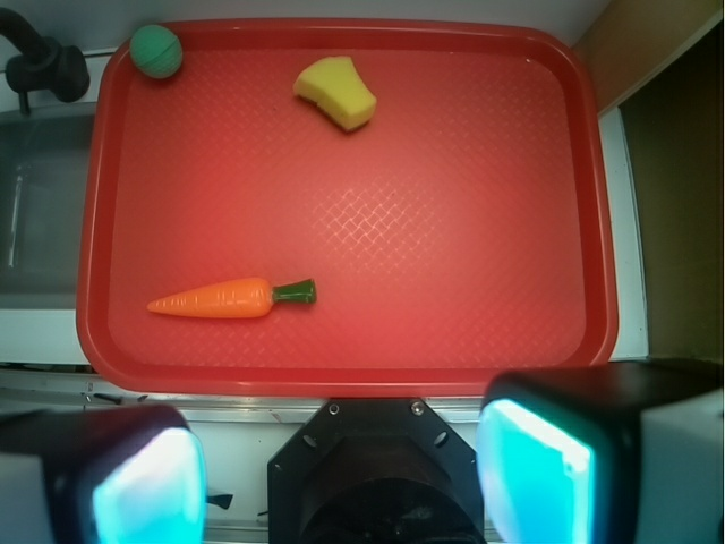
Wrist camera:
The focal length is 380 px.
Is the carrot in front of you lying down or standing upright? The carrot is lying down.
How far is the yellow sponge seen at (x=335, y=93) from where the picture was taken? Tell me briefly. The distance from the camera to the yellow sponge seen at (x=335, y=93) is 27.2 cm.
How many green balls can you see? I can see one green ball.
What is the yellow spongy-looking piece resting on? A red tray
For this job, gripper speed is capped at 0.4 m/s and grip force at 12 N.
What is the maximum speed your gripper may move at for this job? My gripper may move at up to 0.4 m/s.
